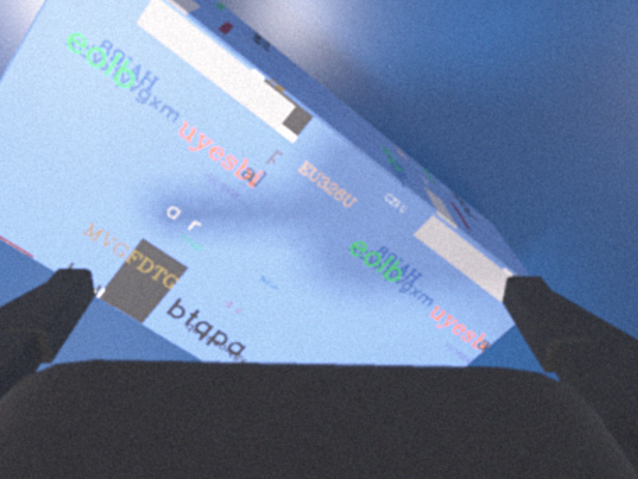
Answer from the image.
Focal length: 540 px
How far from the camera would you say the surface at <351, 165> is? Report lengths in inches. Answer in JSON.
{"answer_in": 6.6}
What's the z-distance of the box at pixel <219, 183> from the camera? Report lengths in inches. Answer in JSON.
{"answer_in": 6.6}
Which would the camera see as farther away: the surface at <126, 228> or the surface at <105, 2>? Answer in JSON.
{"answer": "surface at <126, 228>"}
